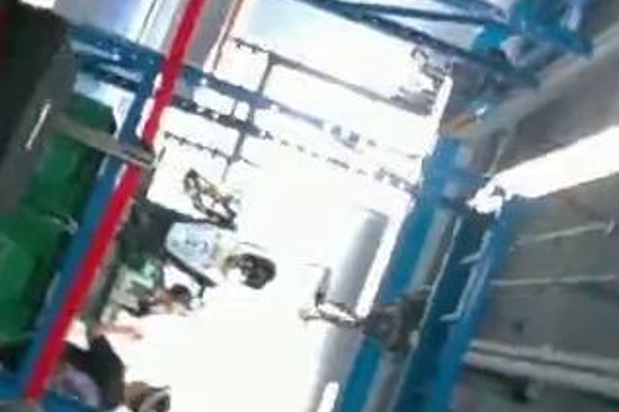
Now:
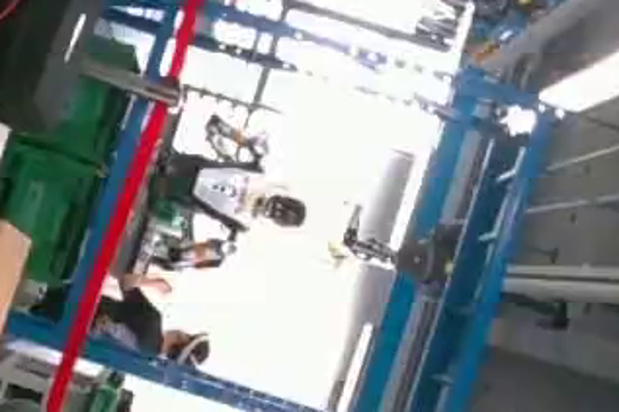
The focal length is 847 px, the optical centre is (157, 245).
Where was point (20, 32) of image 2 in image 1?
out of view
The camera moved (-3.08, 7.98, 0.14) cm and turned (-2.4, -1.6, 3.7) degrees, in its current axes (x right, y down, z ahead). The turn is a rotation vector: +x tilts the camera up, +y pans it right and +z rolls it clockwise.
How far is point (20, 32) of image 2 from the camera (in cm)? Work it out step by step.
Match in image 1: out of view, so can't triangulate
Depth by eye ≈ 108.4 cm
